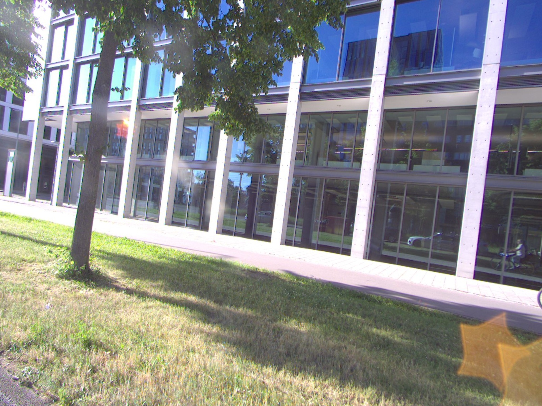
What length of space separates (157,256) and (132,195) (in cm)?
1405

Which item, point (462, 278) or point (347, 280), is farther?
point (462, 278)

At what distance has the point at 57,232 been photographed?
10.1 m

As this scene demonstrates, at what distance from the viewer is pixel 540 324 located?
274 inches

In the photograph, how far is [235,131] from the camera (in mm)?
6655

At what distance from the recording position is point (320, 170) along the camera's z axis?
54.9 ft

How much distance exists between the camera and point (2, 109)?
40.4 m

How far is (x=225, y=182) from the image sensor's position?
17497 millimetres

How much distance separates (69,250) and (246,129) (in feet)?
16.2

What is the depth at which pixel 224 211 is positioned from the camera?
694 inches

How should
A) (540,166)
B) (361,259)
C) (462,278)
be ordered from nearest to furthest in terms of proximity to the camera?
(462,278), (361,259), (540,166)

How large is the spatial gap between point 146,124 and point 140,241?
15.5 metres

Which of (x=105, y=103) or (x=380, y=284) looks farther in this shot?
(x=380, y=284)

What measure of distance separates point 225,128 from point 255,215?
1194 cm

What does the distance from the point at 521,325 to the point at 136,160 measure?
67.4 feet

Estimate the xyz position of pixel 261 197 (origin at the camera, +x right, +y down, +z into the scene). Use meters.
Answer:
(-0.53, -0.31, 18.39)

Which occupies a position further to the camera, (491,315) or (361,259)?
(361,259)

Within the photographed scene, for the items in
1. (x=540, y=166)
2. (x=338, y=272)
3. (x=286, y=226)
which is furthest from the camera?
(x=540, y=166)

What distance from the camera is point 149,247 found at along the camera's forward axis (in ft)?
34.6

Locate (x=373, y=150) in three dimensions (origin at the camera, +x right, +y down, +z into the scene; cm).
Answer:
(411, -205, 1379)

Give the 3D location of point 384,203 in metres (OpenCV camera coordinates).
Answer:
(5.59, 0.02, 16.81)

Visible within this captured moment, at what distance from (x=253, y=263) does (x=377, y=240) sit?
9018 millimetres

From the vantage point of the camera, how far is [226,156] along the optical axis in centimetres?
1740
